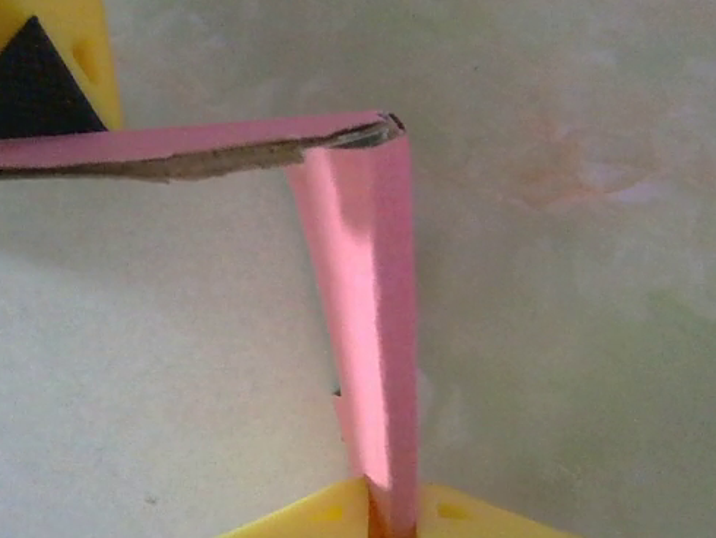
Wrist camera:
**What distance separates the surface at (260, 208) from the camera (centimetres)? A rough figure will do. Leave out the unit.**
16

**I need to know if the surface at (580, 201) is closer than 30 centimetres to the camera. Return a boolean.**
true

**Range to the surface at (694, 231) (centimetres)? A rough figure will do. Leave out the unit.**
14

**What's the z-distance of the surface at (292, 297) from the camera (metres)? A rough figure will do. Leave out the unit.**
0.15

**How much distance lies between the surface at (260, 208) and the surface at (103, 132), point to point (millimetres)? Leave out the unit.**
77

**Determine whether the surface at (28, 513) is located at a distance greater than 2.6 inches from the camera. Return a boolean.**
true

